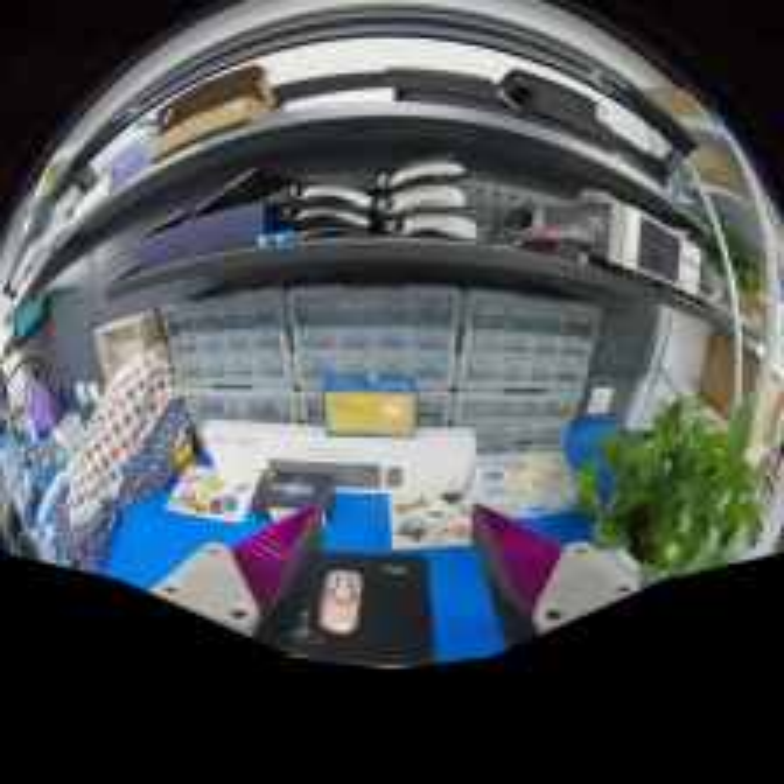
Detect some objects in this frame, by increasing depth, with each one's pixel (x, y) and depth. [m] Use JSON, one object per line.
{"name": "black mouse pad", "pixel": [393, 628], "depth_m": 0.344}
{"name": "dark blue box", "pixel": [232, 229], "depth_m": 0.346}
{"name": "pink computer mouse", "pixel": [341, 589], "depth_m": 0.383}
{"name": "yellow and blue box", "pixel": [362, 404], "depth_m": 0.499}
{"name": "clear plastic drawer cabinet", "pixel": [337, 330], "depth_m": 0.506}
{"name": "black small box", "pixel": [278, 495], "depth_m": 0.515}
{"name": "sticker sheet", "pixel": [439, 519], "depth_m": 0.539}
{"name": "sticker sheet", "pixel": [201, 491], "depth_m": 0.556}

